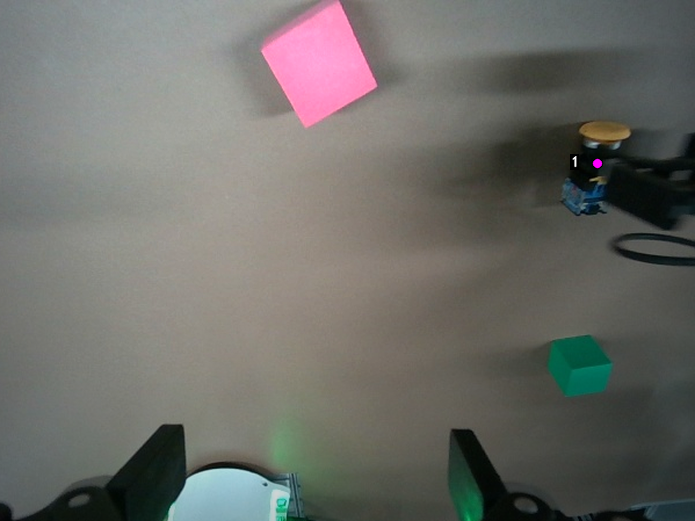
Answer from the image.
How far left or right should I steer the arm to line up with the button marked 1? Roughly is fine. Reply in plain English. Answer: 23 centimetres to the right to line up with the button marked 1.
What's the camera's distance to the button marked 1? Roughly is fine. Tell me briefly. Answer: 39 centimetres or so.
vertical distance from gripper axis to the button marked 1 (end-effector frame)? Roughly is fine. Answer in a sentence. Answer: The button marked 1 is 15 centimetres up.
